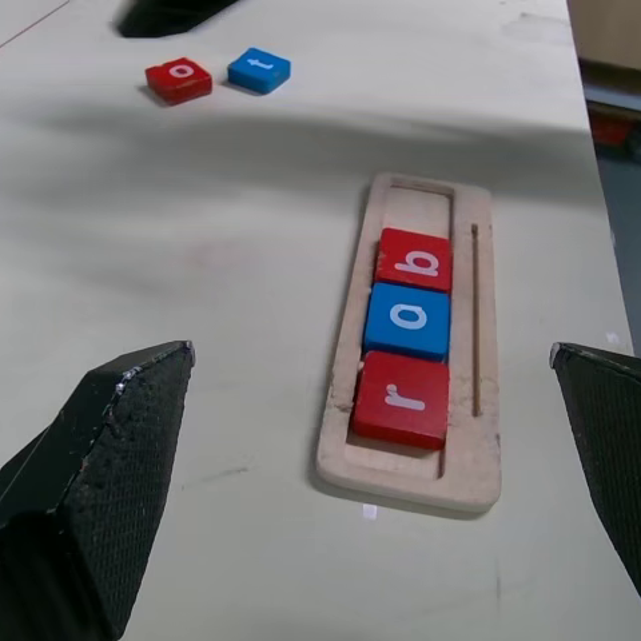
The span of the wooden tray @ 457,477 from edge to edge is 0.062 m.
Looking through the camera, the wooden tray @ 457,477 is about 0.173 m away.
